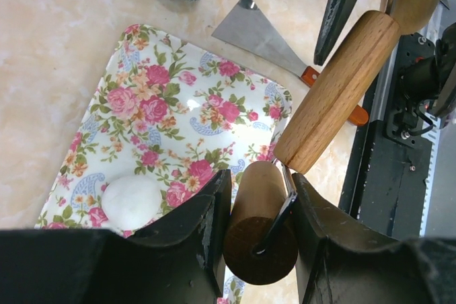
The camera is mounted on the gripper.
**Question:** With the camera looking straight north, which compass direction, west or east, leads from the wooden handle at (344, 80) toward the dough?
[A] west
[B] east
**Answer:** A

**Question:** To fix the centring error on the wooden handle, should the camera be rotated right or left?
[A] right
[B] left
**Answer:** A

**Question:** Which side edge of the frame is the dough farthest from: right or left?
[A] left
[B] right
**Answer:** B

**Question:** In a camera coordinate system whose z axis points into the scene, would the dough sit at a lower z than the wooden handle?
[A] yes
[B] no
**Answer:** B

